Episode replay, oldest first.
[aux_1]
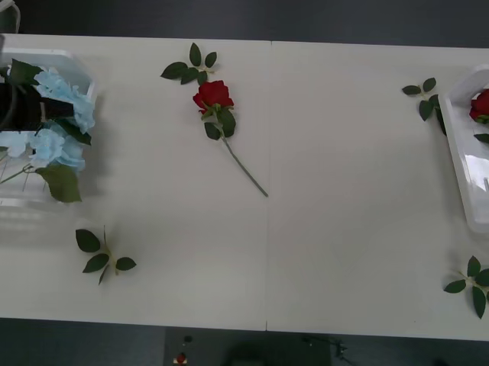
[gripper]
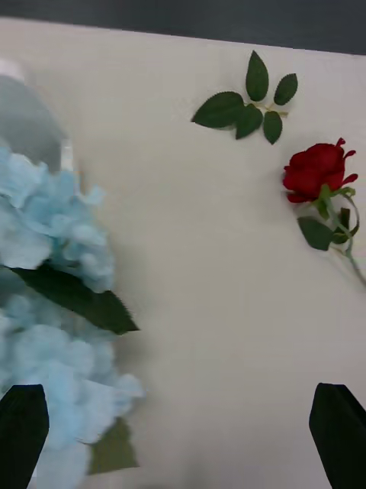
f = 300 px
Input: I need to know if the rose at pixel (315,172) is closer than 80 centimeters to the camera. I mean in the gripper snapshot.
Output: yes
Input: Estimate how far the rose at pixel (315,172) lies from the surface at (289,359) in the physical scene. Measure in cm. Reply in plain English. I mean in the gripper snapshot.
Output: Around 23 centimeters, point to point.
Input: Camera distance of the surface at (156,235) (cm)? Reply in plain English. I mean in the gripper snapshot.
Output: Somewhere near 35 centimeters.
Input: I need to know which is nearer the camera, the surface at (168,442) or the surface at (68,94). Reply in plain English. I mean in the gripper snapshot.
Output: The closer one is the surface at (168,442).
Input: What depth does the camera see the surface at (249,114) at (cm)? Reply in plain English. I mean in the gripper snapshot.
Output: The surface at (249,114) sits about 40 centimeters away.
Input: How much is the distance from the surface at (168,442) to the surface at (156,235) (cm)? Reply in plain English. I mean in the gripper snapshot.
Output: 22 centimeters
